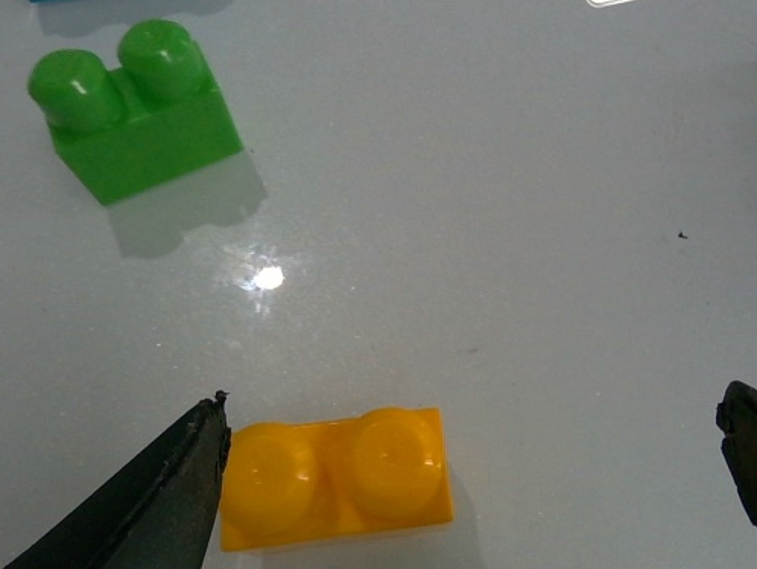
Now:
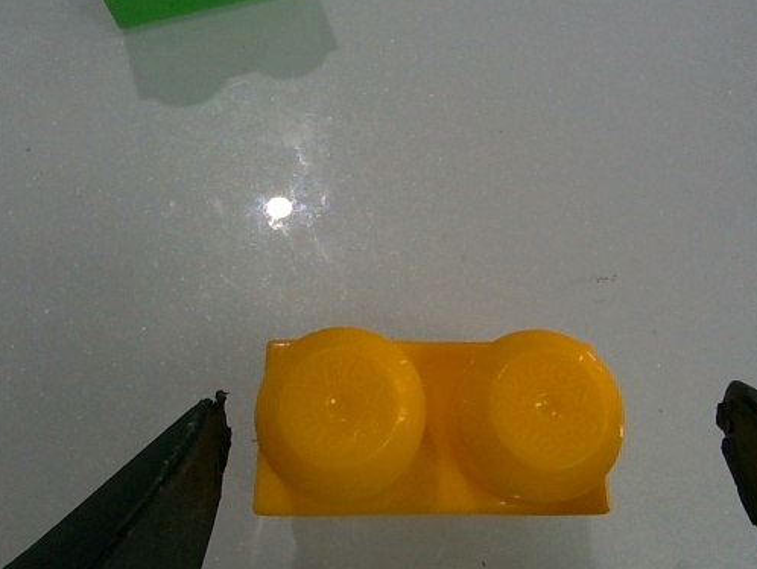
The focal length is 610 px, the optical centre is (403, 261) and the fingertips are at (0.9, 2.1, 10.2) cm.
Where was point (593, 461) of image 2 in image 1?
[419, 487]
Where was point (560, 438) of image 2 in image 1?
[395, 476]
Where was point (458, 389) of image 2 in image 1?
[339, 452]
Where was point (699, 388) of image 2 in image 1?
[546, 424]
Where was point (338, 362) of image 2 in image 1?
[257, 446]
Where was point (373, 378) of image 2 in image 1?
[279, 453]
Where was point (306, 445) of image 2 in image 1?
[241, 500]
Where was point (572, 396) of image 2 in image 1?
[402, 448]
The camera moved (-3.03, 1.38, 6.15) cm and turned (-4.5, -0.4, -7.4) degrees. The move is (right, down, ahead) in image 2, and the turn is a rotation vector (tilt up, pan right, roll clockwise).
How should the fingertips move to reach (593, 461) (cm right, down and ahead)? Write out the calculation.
Match in image 1: (419, 487)
Lens distortion: small
Corrected for the turn = (419, 487) rotated by (4.5, 0.4, 7.4) degrees = (397, 435)
Parallax in x = 397 - 593 = -196 px
Pixels from centre = 397 - 403 = -6 px
Depth = (focal length · move right - pixels from centre · move ahead) / parallax = (610 · (-3.03) - (-6) · 6.15) / (-196) = (-1848.3 - (-36.9)) / (-196) = -1811.4 / (-196) = 9.2 cm
Right of the camera = (x - centre x) · depth / focal length = (593 - 403) · 9.2 / 610 = 2.9 cm
Down from the camera = (y - centre y) · depth / focal length = (461 - 261) · 9.2 / 610 = 3.0 cm
From the fingertips = (right, down, depth) - fingertips = (2.9, 3.0, 9.2) - (0.9, 2.1, 10.2) = (2.0, 0.9, -1.0) cm
Between the fingers? maybe
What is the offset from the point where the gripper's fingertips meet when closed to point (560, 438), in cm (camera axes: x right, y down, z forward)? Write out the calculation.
Match in image 1: (395, 476)
Lens distortion: small
Corrected for the turn = (395, 476) rotated by (4.5, 0.4, 7.4) degrees = (375, 421)
Parallax in x = 375 - 560 = -185 px
Pixels from centre = 375 - 403 = -28 px
Depth = (focal length · move right - pixels from centre · move ahead) / parallax = (610 · (-3.03) - (-28) · 6.15) / (-185) = (-1848.3 - (-172.2)) / (-185) = -1676.1 / (-185) = 9.1 cm
Right of the camera = (x - centre x) · depth / focal length = (560 - 403) · 9.1 / 610 = 2.3 cm
Down from the camera = (y - centre y) · depth / focal length = (438 - 261) · 9.1 / 610 = 2.6 cm
From the fingertips = (right, down, depth) - fingertips = (2.3, 2.6, 9.1) - (0.9, 2.1, 10.2) = (1.4, 0.5, -1.1) cm
Between the fingers? yes
